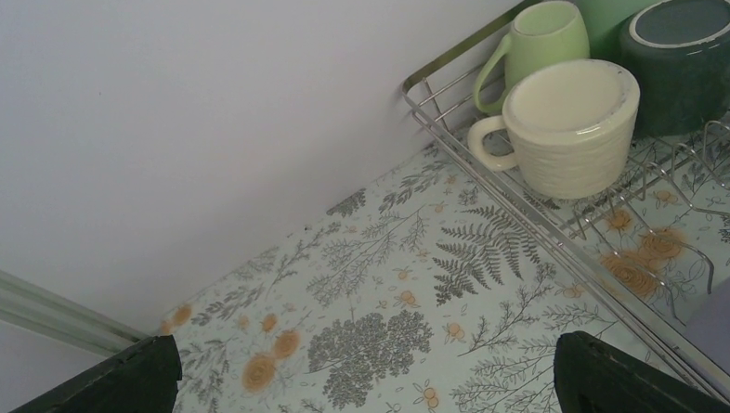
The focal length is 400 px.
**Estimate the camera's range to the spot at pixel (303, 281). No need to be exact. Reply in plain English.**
The spot at pixel (303, 281) lies at roughly 47 centimeters from the camera.

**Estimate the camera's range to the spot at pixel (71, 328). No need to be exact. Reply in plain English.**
The spot at pixel (71, 328) lies at roughly 45 centimeters from the camera.

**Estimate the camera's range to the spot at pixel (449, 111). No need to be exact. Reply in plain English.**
The spot at pixel (449, 111) lies at roughly 48 centimeters from the camera.

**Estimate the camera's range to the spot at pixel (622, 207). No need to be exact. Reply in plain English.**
The spot at pixel (622, 207) lies at roughly 38 centimeters from the camera.

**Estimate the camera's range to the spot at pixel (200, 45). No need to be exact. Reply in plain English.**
The spot at pixel (200, 45) lies at roughly 34 centimeters from the camera.

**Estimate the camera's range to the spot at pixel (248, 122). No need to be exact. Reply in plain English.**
The spot at pixel (248, 122) lies at roughly 40 centimeters from the camera.

